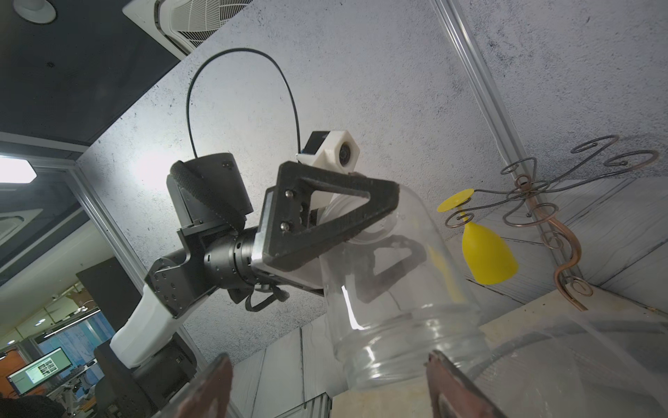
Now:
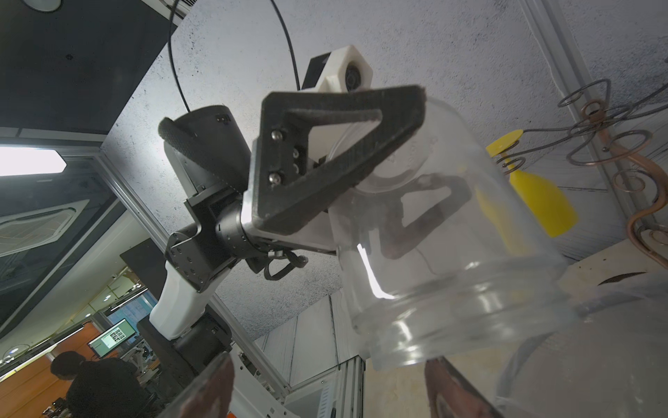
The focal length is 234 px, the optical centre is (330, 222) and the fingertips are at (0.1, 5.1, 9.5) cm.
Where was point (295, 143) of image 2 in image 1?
[301, 201]
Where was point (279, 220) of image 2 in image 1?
[285, 259]
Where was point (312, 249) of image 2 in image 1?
[298, 285]
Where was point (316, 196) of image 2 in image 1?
[317, 245]
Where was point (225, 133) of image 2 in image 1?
[228, 177]
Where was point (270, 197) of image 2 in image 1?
[280, 241]
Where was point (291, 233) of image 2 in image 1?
[290, 271]
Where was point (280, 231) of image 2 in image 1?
[283, 268]
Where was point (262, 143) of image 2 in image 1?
[277, 198]
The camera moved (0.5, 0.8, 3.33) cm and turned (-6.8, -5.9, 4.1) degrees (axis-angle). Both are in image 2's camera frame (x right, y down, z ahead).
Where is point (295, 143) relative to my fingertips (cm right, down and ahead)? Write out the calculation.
Match in image 1: (301, 201)
Lens distortion: small, but non-square pixels can throw off triangulation
Depth by eye: about 10.8 cm
Right of the camera: about -1.6 cm
Down from the camera: about -3.4 cm
From the fingertips = (right, down, depth) - fingertips = (-1.6, -3.4, 10.8) - (0.1, 5.1, 9.5) = (-1.7, -8.5, 1.3) cm
If I closed now, would that point be between the fingertips? no
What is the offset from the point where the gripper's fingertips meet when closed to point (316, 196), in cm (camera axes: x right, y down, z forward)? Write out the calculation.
Match in image 1: (317, 245)
Lens distortion: small, but non-square pixels can throw off triangulation
Depth by eye: about 9.2 cm
Right of the camera = (x - centre x) * depth / focal length = (316 - 330) * 9.2 / 234 = -0.6 cm
Down from the camera = (y - centre y) * depth / focal length = (196 - 222) * 9.2 / 234 = -1.0 cm
From the fingertips = (right, down, depth) - fingertips = (-0.6, -1.0, 9.2) - (0.1, 5.1, 9.5) = (-0.7, -6.1, -0.3) cm
If I closed now, would that point be between the fingertips? no
